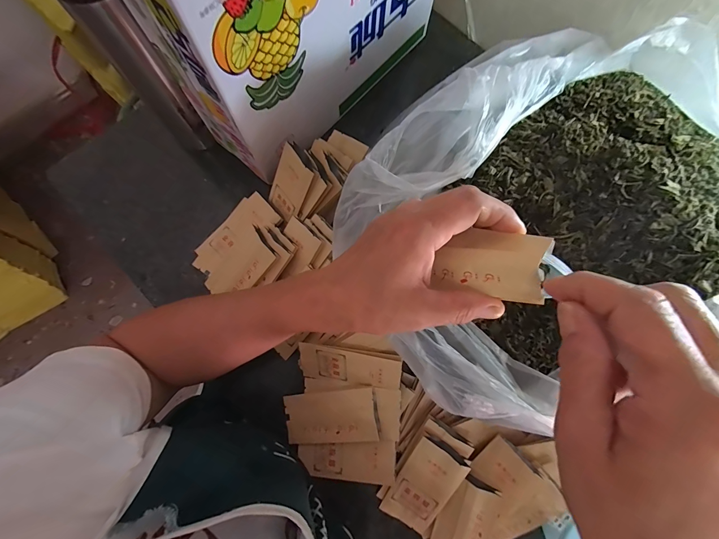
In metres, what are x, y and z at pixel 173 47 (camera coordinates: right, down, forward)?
(-0.151, -0.181, 0.259)

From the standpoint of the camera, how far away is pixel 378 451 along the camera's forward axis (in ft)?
1.10

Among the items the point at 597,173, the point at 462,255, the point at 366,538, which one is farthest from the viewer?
the point at 366,538

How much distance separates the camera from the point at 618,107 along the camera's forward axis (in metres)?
0.28

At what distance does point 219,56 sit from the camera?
245 mm

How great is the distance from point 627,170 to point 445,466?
0.30 metres

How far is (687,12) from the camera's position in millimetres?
312

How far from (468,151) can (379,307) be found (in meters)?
0.15

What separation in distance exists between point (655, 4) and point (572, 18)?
82mm

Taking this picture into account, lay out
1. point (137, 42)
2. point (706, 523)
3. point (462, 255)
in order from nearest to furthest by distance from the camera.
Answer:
point (706, 523) → point (462, 255) → point (137, 42)

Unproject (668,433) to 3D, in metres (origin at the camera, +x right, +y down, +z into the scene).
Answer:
(0.106, 0.056, 0.109)

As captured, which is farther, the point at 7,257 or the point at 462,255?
the point at 7,257

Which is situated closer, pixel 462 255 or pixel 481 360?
pixel 462 255

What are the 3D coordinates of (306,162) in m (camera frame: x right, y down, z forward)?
(-0.057, -0.114, 0.341)

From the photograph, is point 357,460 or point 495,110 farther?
point 357,460

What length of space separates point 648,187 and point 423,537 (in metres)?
0.39

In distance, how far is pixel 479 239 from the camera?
214 mm

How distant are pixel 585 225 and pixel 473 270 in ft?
0.40

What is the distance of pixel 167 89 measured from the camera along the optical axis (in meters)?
0.37

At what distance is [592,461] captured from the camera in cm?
12.5

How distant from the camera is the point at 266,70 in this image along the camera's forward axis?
29.3cm

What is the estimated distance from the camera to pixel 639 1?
33.1 cm

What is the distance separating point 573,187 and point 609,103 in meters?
0.11
